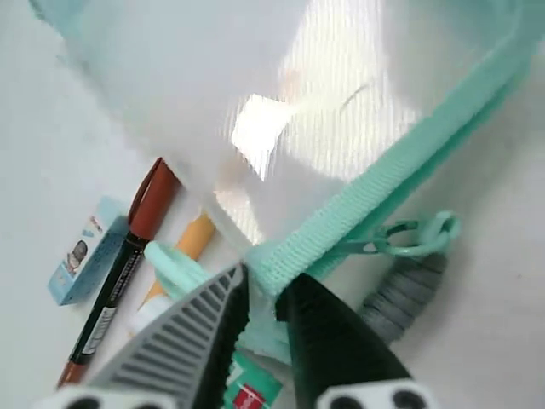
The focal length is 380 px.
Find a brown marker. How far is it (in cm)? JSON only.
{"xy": [129, 265], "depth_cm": 20.1}
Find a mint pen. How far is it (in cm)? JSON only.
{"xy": [174, 268], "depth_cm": 15.1}
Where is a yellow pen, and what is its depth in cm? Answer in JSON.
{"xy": [189, 247], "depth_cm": 18.3}
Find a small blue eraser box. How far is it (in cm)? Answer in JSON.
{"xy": [83, 250], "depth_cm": 20.2}
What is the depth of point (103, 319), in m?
0.203
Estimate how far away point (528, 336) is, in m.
0.123
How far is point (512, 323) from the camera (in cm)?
12.5
